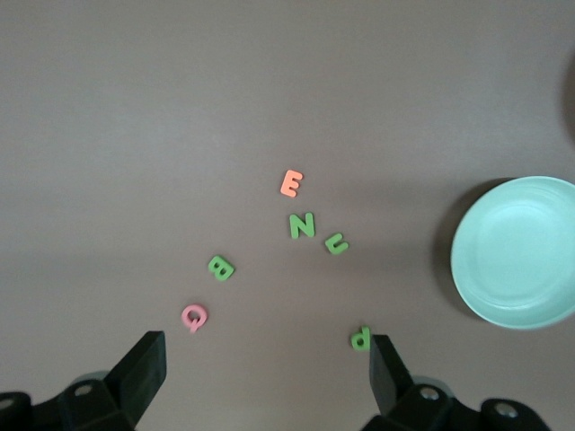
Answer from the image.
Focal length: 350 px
- Depth reading at the point at (87, 334)? (Unit: m) Round it. Format: JSON
- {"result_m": 0.48}
- Estimate the distance between the camera and the point at (159, 92). (Unit: m) Round it. Format: JSON
- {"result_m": 0.43}
- Compute the depth of the point at (230, 167) in camera coordinates. (Unit: m) Round it. Format: JSON
- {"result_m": 0.45}
- What's the spatial distance between the point at (230, 167) and the point at (553, 343)? (Unit: m) Round it. Format: JSON
- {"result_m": 0.51}
- Estimate the distance between the camera and the point at (59, 41). (Unit: m) Round it. Format: JSON
- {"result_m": 0.42}
- From the camera, how far is the point at (535, 390)? (Unit: m) Round it. Format: JSON
- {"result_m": 0.50}
- From the camera, how far is the point at (57, 76)? (Unit: m) Round it. Format: JSON
- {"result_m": 0.43}
- From the camera, how far is the point at (553, 343)? (Unit: m) Round it. Format: JSON
- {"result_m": 0.48}
